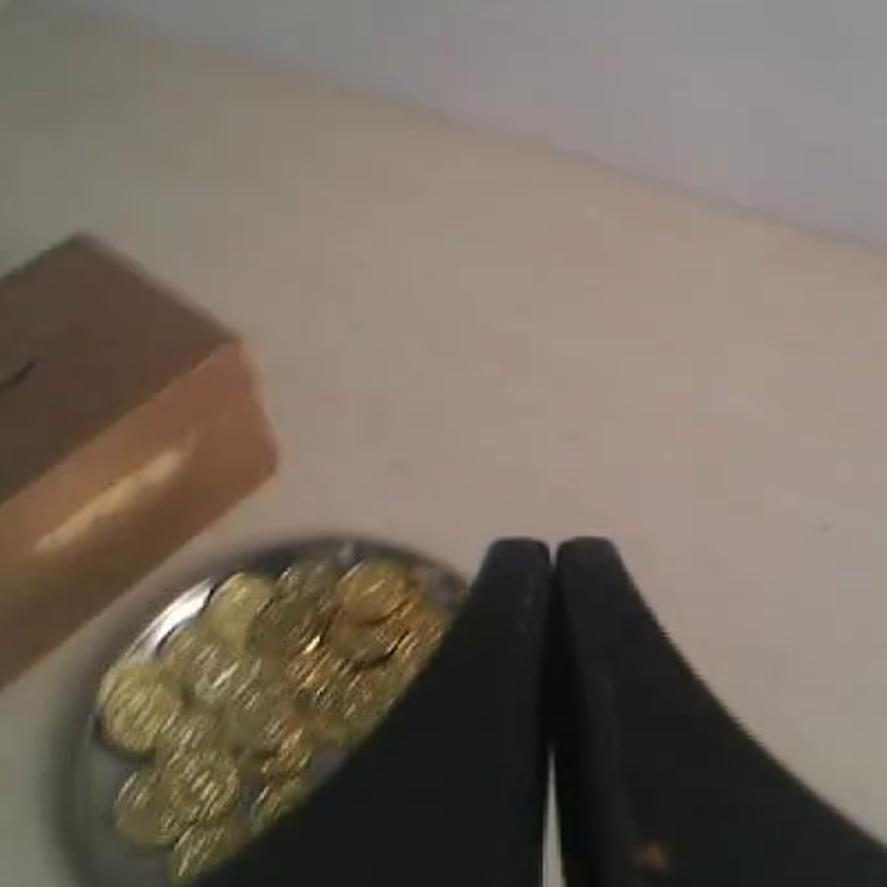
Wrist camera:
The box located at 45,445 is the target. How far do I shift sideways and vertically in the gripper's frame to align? 22.4 cm left / 15.6 cm down
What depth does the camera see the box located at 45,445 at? 50.2 cm
